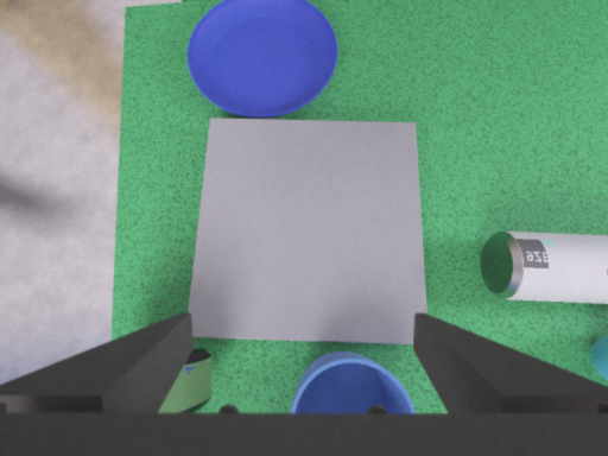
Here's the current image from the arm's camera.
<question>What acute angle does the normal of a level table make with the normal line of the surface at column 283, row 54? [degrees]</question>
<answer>0</answer>
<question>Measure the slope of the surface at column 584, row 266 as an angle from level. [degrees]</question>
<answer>6</answer>
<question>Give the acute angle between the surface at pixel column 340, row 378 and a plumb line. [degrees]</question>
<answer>90</answer>
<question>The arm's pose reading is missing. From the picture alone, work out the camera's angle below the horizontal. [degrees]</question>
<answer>76</answer>
